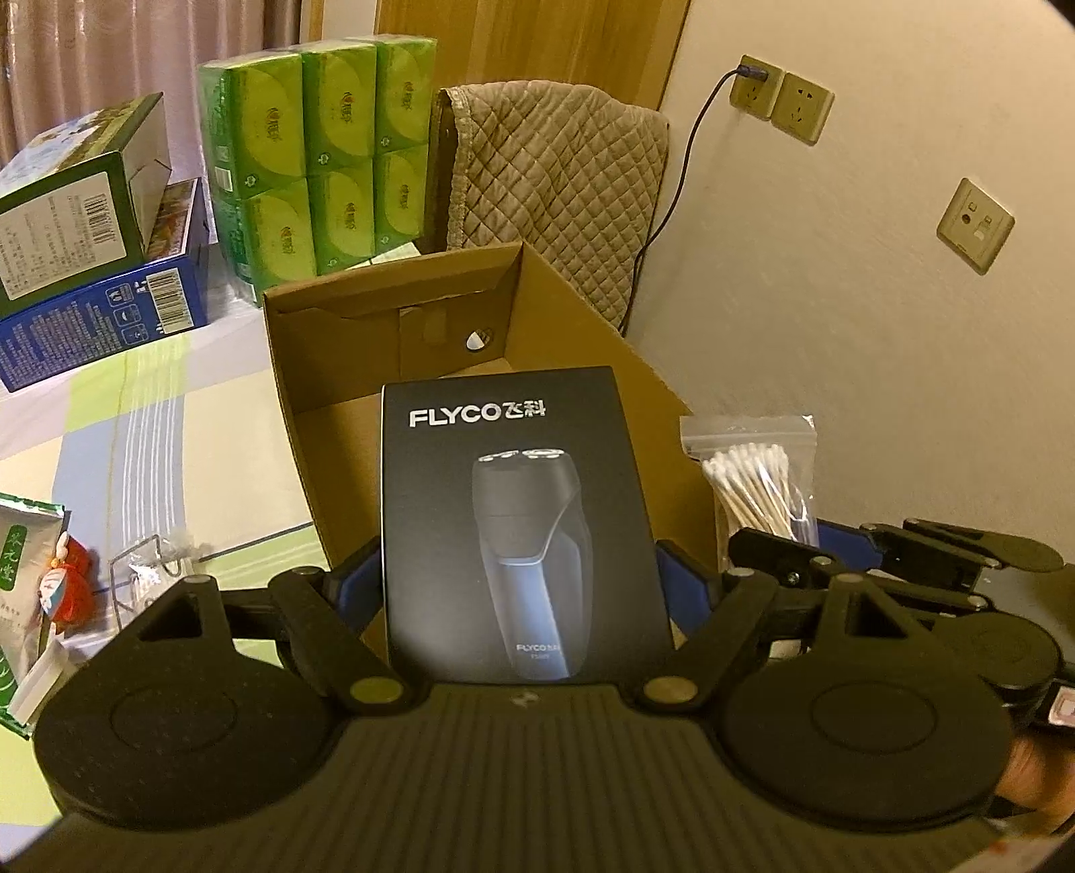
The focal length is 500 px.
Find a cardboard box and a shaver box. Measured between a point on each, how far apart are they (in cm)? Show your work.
Cardboard box: at (345, 334), depth ≈ 36.7 cm
Shaver box: at (521, 559), depth ≈ 13.4 cm
Offset across the image ≈ 17.5 cm
Depth offset = 36.7 − 13.4 = 23.3 cm
Distance = √(offset across the image² + depth offset²) = √(17.5² + 23.3²) = 29.1 cm
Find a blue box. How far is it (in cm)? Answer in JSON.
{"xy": [154, 301], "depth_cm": 39.5}
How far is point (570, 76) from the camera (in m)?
0.630
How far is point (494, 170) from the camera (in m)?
0.642
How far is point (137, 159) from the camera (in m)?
0.326
